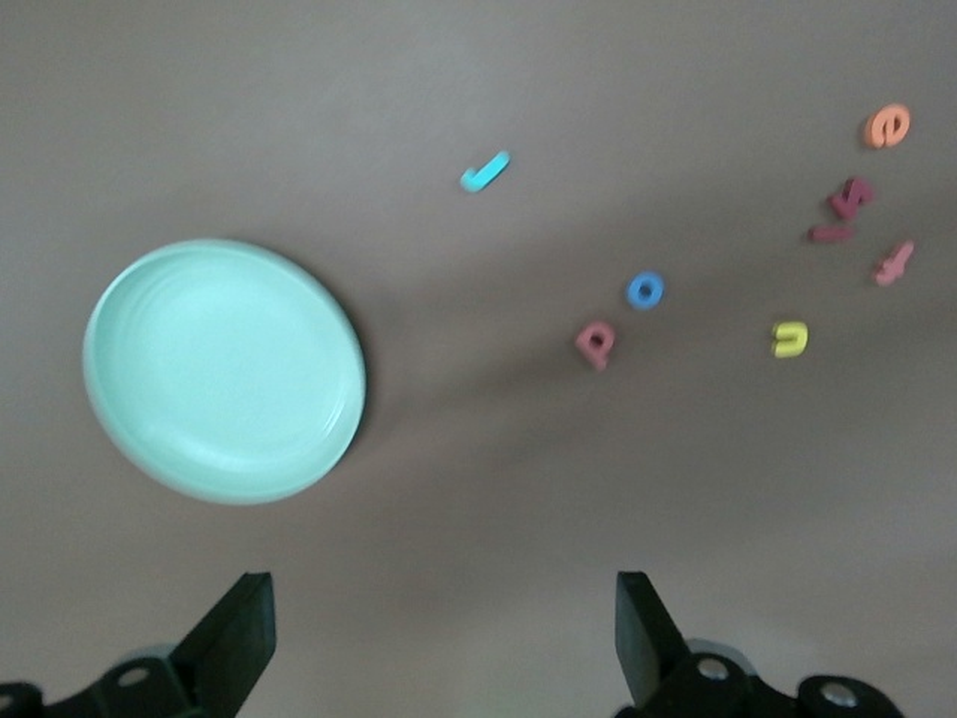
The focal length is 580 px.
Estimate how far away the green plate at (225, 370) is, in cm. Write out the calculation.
Actual size: about 19.8 cm
Opposite edges: (95, 306), (354, 435)
Size in the image = sqrt((354 - 95)^2 + (435 - 306)^2) = 289 px
Depth = focal length * actual size / size in the image = 580 * 19.8 / 289 = 39.7 cm
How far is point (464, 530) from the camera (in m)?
0.489
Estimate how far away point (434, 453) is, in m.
0.466
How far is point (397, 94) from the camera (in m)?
0.384
